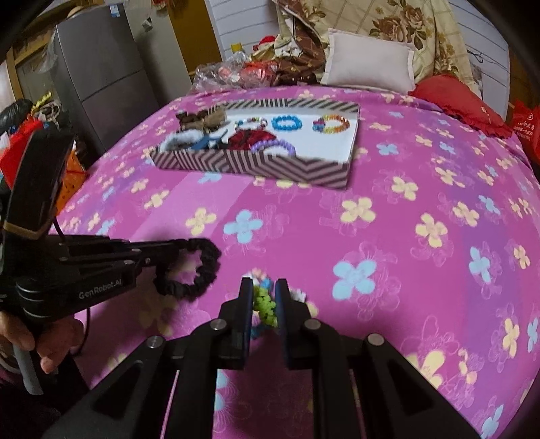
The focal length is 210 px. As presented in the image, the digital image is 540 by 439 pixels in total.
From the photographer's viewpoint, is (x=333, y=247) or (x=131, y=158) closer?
(x=333, y=247)

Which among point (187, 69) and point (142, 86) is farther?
point (187, 69)

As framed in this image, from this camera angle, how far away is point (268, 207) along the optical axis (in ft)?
0.705

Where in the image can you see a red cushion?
(458, 101)

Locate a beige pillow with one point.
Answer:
[369, 62]

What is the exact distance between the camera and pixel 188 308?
0.158m

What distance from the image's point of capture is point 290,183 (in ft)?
0.766

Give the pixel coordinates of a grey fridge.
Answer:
(97, 71)

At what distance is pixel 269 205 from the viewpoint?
21.6 cm

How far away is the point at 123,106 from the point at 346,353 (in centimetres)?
159.0

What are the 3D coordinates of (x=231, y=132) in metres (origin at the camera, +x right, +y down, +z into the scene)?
(-0.057, -0.191, 0.368)

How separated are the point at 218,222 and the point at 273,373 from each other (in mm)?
154

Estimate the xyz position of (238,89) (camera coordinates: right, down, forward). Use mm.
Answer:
(-92, -588, 713)

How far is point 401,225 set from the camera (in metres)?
0.164

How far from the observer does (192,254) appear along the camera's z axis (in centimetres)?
19.4

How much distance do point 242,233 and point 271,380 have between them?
132 mm

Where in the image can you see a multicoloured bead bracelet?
(265,302)

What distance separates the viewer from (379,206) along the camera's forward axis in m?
0.185

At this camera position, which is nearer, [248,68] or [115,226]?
[115,226]

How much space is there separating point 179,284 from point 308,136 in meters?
0.279

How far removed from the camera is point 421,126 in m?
0.291
